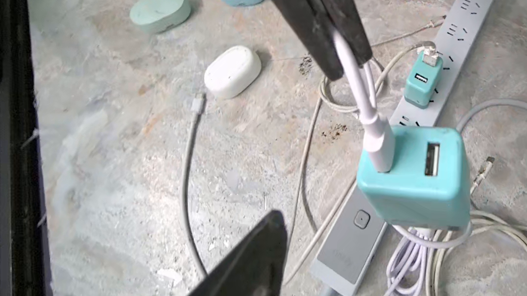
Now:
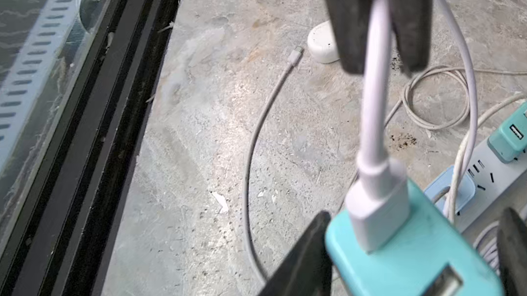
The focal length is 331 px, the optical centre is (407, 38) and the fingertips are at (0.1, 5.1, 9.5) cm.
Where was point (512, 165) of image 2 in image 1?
[430, 107]
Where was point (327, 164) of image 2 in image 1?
[270, 186]
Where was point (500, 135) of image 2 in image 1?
[410, 87]
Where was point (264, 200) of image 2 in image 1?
[218, 249]
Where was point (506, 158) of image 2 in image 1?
[423, 104]
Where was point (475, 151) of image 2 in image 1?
[398, 110]
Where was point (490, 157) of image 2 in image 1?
[410, 109]
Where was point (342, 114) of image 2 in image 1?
[268, 136]
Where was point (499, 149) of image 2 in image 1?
[415, 99]
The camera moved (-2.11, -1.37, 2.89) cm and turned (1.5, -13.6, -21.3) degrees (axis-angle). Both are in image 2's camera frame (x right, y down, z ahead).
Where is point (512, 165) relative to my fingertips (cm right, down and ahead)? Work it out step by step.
Match in image 1: (430, 107)
Lens distortion: small, but non-square pixels can throw off triangulation
Depth by eye ≈ 31.0 cm
Right of the camera ≈ 9.8 cm
Down from the camera ≈ 11.0 cm
From the fingertips = (right, down, depth) - fingertips = (9.8, 11.0, 31.0) - (0.1, 5.1, 9.5) = (9.7, 5.9, 21.5) cm
Between the fingers? no
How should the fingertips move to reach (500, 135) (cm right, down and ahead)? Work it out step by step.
Match in image 1: (410, 87)
Lens distortion: small
With the camera's turn undone = (410, 87) rotated by (-1.5, 13.6, 21.3) degrees = (468, 109)
Disparity in x = 468 - 500 = -32 px
Pixels from centre = 468 - 407 = 61 px
Depth = (focal length × move right - pixels from centre × move ahead) / disparity = (331 × (-2.11) - 61 × 2.89) / (-32) = (-698.41 - 176.29) / (-32) = -874.7 / (-32) = 27.3 cm
Right of the camera ≈ 7.6 cm
Down from the camera ≈ 7.5 cm
From the fingertips = (right, down, depth) - fingertips = (7.6, 7.5, 27.3) - (0.1, 5.1, 9.5) = (7.5, 2.4, 17.8) cm
Between the fingers? no
